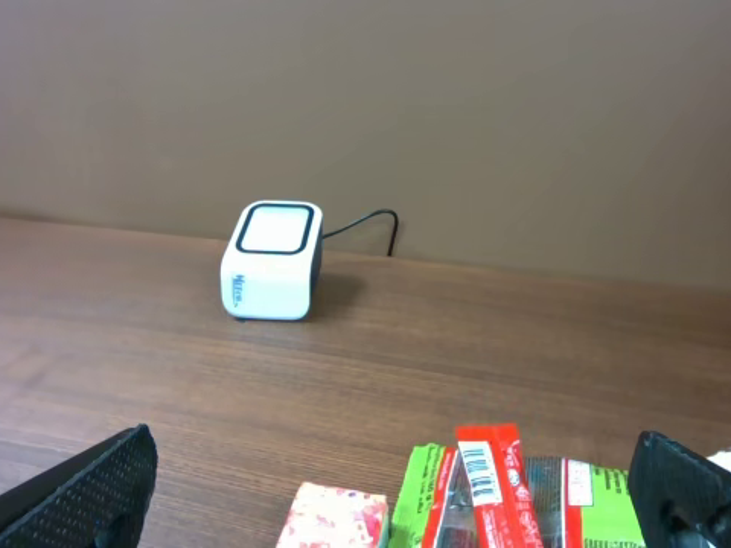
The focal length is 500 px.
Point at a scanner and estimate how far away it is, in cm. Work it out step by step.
Pixel: (273, 261)
Opposite edges: (221, 261), (320, 261)
Apparent size = 320 - 221 = 99 px
True size ≈ 9.6 cm
Distance = focal length · true size / apparent size = 500 · 9.6 / 99 = 48.5 cm
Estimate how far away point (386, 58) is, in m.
0.55
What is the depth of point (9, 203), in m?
0.75
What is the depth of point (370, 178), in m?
0.61
